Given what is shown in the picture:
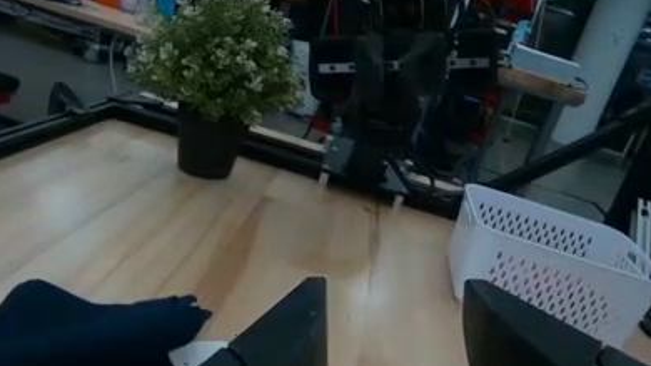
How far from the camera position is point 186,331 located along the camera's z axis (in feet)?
1.07

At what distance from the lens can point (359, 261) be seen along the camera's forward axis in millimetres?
553

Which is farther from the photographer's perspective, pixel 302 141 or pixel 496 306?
pixel 302 141

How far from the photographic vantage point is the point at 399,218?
0.70 m

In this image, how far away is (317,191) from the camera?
716 millimetres

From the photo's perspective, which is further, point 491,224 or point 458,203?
point 458,203

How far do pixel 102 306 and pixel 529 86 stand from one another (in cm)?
236.5

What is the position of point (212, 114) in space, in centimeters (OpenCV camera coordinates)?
(-11.8, -7.1, 57.7)

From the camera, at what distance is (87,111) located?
0.70 metres

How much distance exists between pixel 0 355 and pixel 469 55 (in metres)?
0.47

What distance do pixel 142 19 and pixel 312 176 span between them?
1.60m

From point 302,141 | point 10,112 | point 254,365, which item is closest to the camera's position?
point 254,365

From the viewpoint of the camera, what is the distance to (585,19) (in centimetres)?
488.0

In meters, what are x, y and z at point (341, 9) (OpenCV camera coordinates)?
(0.140, -1.474, 4.687)

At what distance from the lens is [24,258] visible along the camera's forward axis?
403 millimetres

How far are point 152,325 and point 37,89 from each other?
122.10 inches

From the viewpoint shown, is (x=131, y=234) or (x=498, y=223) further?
(x=498, y=223)

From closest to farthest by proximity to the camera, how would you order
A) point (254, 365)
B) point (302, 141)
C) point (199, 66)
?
point (254, 365) < point (199, 66) < point (302, 141)

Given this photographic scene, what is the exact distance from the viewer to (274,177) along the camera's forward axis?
722 mm

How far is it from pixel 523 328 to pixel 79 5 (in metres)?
2.32

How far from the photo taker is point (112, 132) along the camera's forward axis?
2.328 ft

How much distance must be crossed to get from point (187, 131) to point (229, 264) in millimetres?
213

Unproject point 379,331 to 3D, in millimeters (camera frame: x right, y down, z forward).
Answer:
(45, 123, 439)
